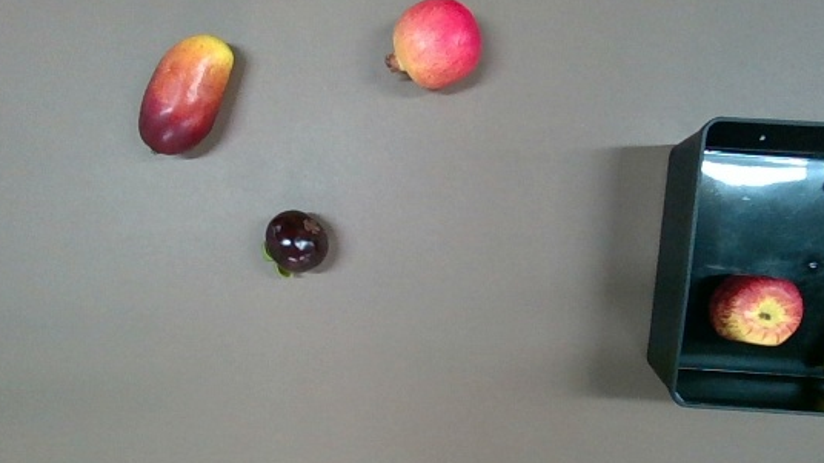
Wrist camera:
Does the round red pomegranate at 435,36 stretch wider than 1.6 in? yes
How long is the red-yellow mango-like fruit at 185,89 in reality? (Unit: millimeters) ~115 mm
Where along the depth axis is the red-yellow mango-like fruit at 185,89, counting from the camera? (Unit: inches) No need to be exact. ~21 in
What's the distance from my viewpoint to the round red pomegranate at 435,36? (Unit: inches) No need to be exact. ~20 in
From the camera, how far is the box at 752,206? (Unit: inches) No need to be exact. ~23 in
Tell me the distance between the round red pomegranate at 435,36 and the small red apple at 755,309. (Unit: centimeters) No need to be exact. ~37 cm
